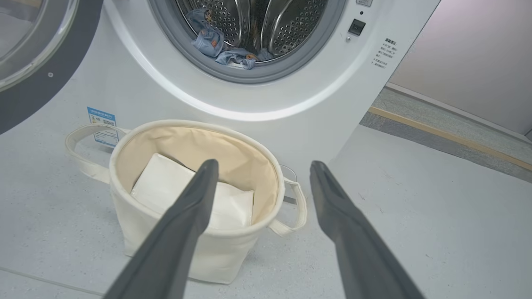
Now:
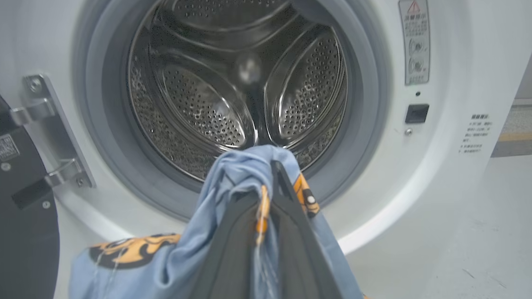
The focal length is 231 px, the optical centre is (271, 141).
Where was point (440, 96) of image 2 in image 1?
[373, 19]
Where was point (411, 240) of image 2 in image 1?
[326, 123]
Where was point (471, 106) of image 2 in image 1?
[388, 30]
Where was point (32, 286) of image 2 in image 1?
[74, 40]
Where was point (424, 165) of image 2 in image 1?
[350, 68]
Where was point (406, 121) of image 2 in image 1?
[349, 31]
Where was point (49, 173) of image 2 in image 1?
out of view
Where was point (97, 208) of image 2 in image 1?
[124, 22]
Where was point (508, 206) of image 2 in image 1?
[416, 177]
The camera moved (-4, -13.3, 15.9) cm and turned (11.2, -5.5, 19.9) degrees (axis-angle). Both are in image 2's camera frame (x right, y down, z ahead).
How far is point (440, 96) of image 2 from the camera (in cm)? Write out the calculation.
Match in image 1: (373, 19)
Lens distortion: small
With the camera's turn undone = (373, 19) rotated by (-11.2, 5.5, -19.9) degrees = (351, 39)
Shift in x = 351 - 440 = -89 px
Pixels from centre = 351 - 271 = 80 px
Depth = (focal length · move right - pixels from centre · move ahead) / shift = (231 · (-4) - 80 · 15.9) / (-89) = (-924 - 1272) / (-89) = -2196 / (-89) = 24.7 cm
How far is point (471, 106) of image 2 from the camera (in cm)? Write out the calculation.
Match in image 1: (388, 30)
Lens distortion: too large to triangulate
Estimated depth ≈ 23.1 cm
